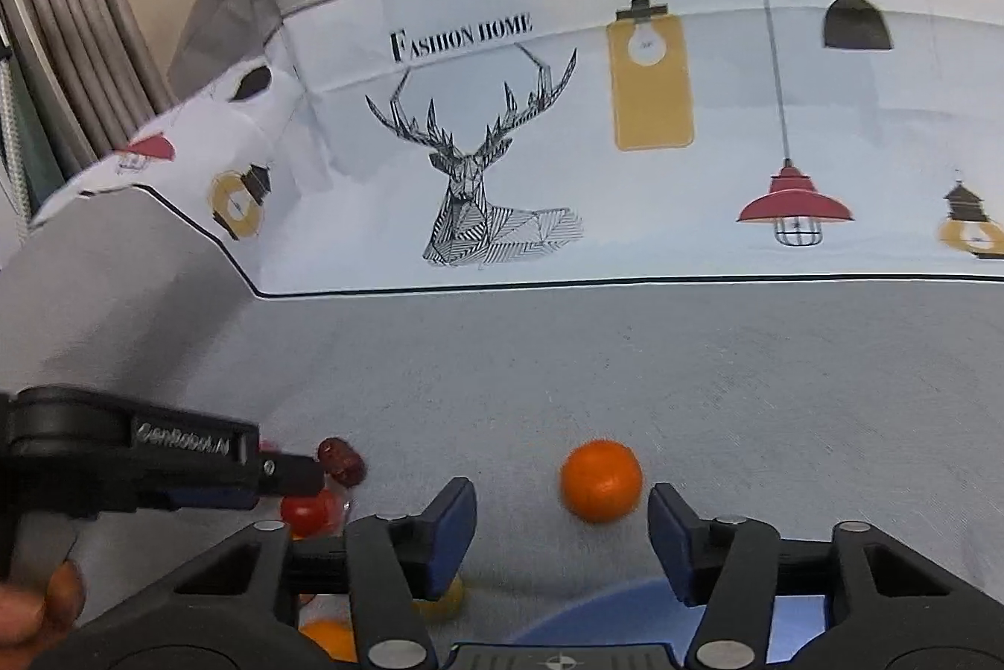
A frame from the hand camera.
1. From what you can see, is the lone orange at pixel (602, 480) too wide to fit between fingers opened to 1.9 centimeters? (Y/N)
Y.
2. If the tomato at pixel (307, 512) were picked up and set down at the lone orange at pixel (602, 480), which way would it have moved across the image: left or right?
Right.
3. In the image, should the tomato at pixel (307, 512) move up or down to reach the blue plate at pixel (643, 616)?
Down.
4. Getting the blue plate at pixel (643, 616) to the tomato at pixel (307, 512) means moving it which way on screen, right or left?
Left.
